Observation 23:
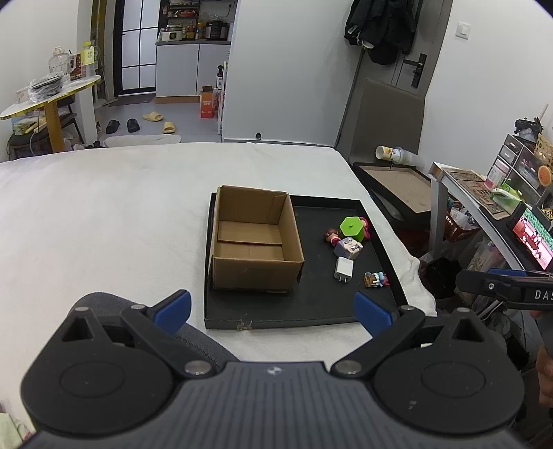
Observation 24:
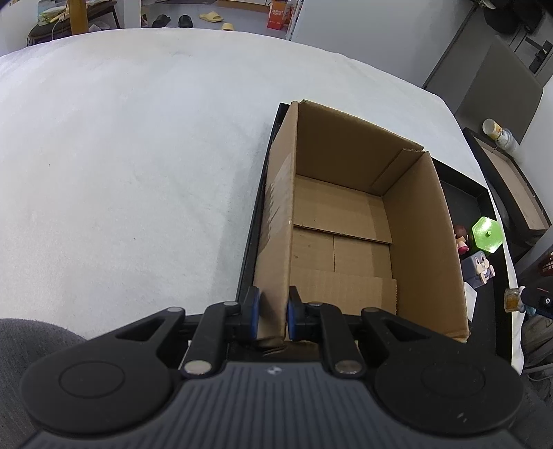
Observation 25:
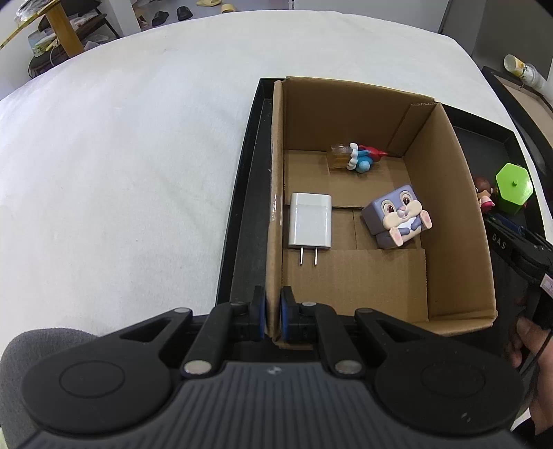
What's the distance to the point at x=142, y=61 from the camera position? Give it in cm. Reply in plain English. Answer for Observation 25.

The depth is 39.8 centimeters.

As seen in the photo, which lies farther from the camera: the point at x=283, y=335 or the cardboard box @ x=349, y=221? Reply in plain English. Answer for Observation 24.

The cardboard box @ x=349, y=221.

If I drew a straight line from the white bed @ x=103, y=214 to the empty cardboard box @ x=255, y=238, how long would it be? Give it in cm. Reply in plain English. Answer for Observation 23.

40.4 centimeters

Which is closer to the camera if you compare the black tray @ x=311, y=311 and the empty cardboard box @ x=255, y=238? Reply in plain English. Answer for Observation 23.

The black tray is closest.

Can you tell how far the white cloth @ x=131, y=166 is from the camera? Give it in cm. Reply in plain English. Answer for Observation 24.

I'd estimate 26.4 centimeters.

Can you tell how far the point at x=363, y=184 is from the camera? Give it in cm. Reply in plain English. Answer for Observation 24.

Somewhere near 28.4 centimeters.

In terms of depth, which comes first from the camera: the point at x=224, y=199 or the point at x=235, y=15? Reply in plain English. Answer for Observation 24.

That's the point at x=224, y=199.

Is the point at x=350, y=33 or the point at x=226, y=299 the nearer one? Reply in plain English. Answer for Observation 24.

The point at x=226, y=299, I think.

